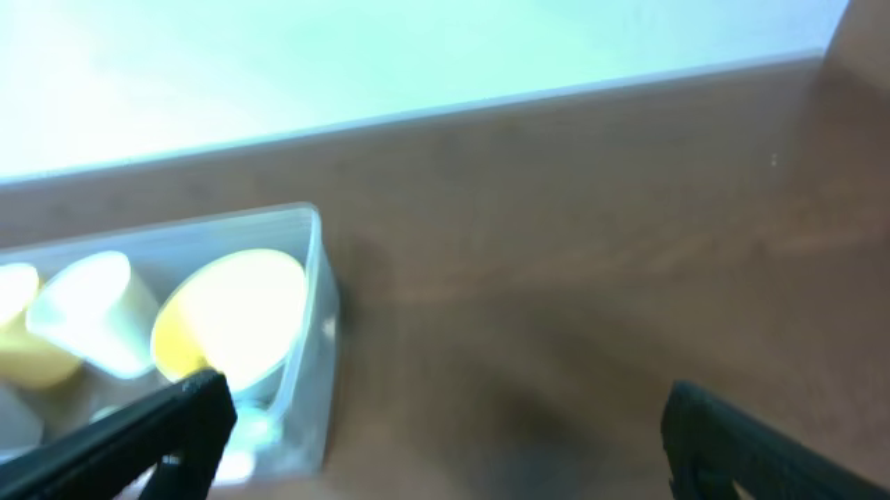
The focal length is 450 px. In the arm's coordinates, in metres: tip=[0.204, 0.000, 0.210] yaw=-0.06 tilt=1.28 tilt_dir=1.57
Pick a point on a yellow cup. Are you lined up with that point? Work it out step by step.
Yellow cup: pixel (38, 363)
Going straight down, the gripper lands: below the image
Gap right in the image ≈ -0.363 m
Gap up in the image ≈ 0.159 m
Image right, in the arm's axes = (cos(yaw), sin(yaw)) = (cos(-0.06), sin(-0.06)) = (0.998, -0.060)
Image up, in the arm's axes = (-sin(yaw), cos(yaw)) = (0.060, 0.998)
Move = gap right · image right + gap up · image up = -0.363 · (0.998, -0.060) + 0.159 · (0.060, 0.998) = (-0.353, 0.180) m
Goal = tip + move = (0.204, 0.000) + (-0.353, 0.180) = (-0.149, 0.180) m
Length of the move = √((-0.353)² + 0.180²) = 0.396 m
Lined up (within 0.02 m)? 0.396 ≥ 0.02, so no
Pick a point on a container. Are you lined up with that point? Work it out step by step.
Container: pixel (168, 250)
Going straight down, the gripper lands: below the image
Gap right in the image ≈ -0.252 m
Gap up in the image ≈ 0.225 m
Image right, in the arm's axes = (cos(yaw), sin(yaw)) = (cos(-0.06), sin(-0.06)) = (0.998, -0.060)
Image up, in the arm's axes = (-sin(yaw), cos(yaw)) = (0.060, 0.998)
Move = gap right · image right + gap up · image up = -0.252 · (0.998, -0.060) + 0.225 · (0.060, 0.998) = (-0.238, 0.240) m
Goal = tip + move = (0.204, 0.000) + (-0.238, 0.240) = (-0.034, 0.240) m
Length of the move = √((-0.238)² + 0.240²) = 0.338 m
Lined up (within 0.02 m)? 0.338 ≥ 0.02, so no
